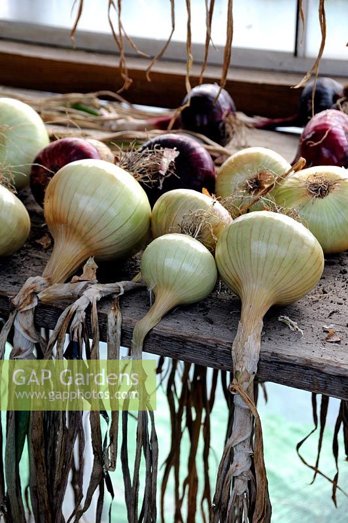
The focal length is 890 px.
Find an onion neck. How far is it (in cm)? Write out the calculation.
Pixel: (151, 320)
Edges: (131, 352), (169, 291)
Apparent size = √((169 - 131)² + (352 - 291)²) = 72 px
True size ≈ 5.6 cm
Depth = focal length · true size / apparent size = 890 · 5.6 / 72 = 69.2 cm
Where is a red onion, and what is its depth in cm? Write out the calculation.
Pixel: (305, 104)
Edges: (258, 128), (341, 84)
Apparent size = √((341 - 258)² + (128 - 84)²) = 94 px
True size ≈ 11.1 cm
Depth = focal length · true size / apparent size = 890 · 11.1 / 94 = 105.1 cm
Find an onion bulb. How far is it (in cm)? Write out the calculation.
Pixel: (260, 286)
Edges: (231, 519), (273, 213)
Apparent size = √((273 - 231)² + (519 - 213)²) = 309 px
True size ≈ 23.6 cm
Depth = focal length · true size / apparent size = 890 · 23.6 / 309 = 68.0 cm
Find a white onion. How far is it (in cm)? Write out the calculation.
Pixel: (248, 176)
Edges: (222, 198), (277, 153)
Apparent size = √((277 - 222)² + (198 - 153)²) = 71 px
True size ≈ 6.5 cm
Depth = focal length · true size / apparent size = 890 · 6.5 / 71 = 81.5 cm
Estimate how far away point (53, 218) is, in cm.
75.0
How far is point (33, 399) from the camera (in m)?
0.723
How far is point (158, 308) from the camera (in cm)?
70.0
